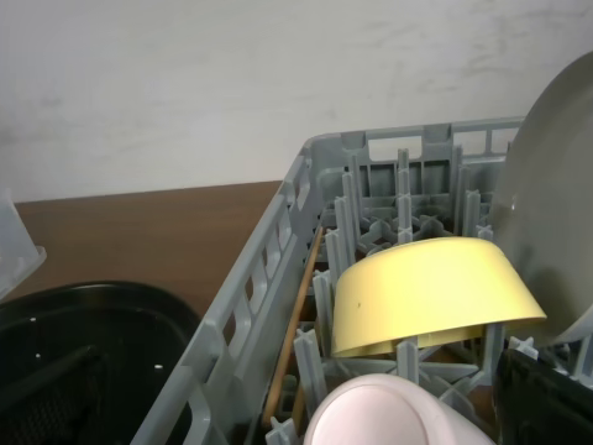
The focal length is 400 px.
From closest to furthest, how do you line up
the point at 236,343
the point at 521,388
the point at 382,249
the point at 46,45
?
1. the point at 521,388
2. the point at 236,343
3. the point at 382,249
4. the point at 46,45

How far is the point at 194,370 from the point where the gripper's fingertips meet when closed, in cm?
12.9

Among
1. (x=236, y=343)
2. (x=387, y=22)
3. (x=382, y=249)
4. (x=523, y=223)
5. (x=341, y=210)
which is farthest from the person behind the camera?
(x=387, y=22)

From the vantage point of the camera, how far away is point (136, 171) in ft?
2.276

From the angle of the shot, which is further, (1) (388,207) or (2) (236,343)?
(1) (388,207)

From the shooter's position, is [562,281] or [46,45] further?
[46,45]

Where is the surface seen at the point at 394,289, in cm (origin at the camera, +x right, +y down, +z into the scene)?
(5.1, 3.5, 20.7)

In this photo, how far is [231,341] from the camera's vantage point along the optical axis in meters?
0.251

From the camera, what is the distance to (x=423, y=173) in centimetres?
47.3

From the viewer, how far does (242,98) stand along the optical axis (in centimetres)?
60.3

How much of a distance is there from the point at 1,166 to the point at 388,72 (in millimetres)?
701

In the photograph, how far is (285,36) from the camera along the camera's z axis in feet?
1.807

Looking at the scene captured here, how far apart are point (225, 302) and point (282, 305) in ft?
0.303

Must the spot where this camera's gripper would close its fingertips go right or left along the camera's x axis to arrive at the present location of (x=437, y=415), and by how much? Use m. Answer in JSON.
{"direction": "right", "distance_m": 0.050}

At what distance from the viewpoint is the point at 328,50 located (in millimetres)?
551

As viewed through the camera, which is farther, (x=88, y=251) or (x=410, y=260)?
(x=88, y=251)

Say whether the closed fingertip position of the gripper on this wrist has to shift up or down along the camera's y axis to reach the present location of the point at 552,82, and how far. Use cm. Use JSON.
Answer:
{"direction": "up", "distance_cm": 13.5}

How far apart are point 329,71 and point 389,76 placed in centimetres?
8.5

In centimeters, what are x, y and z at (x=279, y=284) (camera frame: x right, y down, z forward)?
(-1.3, 5.0, 32.1)

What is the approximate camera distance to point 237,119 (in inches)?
24.36

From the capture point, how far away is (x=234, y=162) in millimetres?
656

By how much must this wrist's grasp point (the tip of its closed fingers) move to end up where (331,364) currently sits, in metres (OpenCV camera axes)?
(0.025, 0.068, 0.196)

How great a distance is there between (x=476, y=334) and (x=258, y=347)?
0.151 metres

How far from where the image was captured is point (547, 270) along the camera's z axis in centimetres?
27.9

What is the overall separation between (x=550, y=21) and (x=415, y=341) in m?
0.497

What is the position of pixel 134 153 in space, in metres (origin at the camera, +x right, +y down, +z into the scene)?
(-0.274, -0.116, 0.677)

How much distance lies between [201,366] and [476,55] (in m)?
0.518
